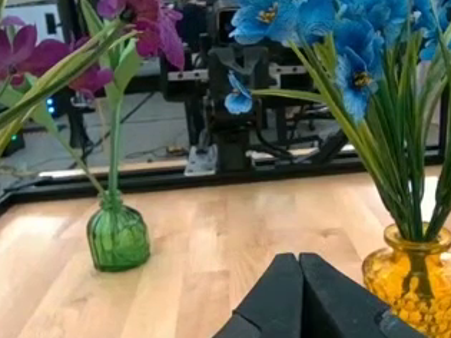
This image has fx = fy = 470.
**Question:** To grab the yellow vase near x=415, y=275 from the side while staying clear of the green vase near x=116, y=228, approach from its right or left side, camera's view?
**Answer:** Right.

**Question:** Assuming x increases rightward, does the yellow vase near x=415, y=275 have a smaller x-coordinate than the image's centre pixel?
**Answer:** No.

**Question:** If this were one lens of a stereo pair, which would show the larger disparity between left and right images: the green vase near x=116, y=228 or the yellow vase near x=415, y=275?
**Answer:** The yellow vase.

